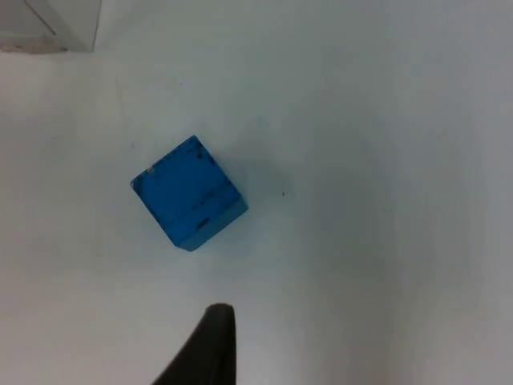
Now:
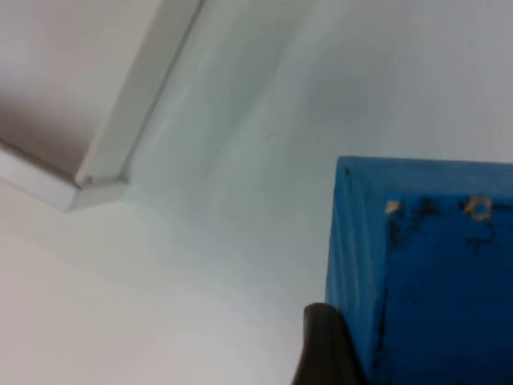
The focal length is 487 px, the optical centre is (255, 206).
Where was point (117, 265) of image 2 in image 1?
[46, 294]
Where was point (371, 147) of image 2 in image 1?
[215, 125]
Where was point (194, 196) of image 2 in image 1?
[89, 216]
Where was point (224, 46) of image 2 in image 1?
[74, 95]
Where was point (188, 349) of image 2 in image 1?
[125, 339]
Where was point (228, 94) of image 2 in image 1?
[89, 128]
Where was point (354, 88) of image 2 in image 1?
[185, 86]
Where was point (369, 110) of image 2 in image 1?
[203, 97]
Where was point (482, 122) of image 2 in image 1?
[293, 72]
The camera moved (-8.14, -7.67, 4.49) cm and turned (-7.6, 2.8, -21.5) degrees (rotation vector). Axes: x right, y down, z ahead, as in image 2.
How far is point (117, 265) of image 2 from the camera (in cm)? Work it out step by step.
Same point in image 1: (46, 294)
Lens distortion: small
With the camera's turn undone = (46, 294) rotated by (7.6, -2.8, 21.5) degrees = (12, 143)
Shift in y = 143 - 265 = -122 px
Pixels from centre = 143 - 206 = -63 px
Depth = (focal length * move down - pixels from centre * move ahead) / shift = (487 * (-7.67) - (-63) * 4.49) / (-122) = (-3735.29 - (-282.87)) / (-122) = -3452.42 / (-122) = 28.3 cm
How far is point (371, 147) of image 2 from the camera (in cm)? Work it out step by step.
Same point in image 1: (215, 125)
Lens distortion: small
With the camera's turn undone = (215, 125) rotated by (7.6, -2.8, 21.5) degrees = (236, 44)
Shift in x = 236 - 371 = -135 px
Pixels from centre = 236 - 255 = -19 px
Depth = (focal length * move right - pixels from centre * move ahead) / shift = (487 * (-8.14) - (-19) * 4.49) / (-135) = (-3964.18 - (-85.31)) / (-135) = -3878.87 / (-135) = 28.7 cm
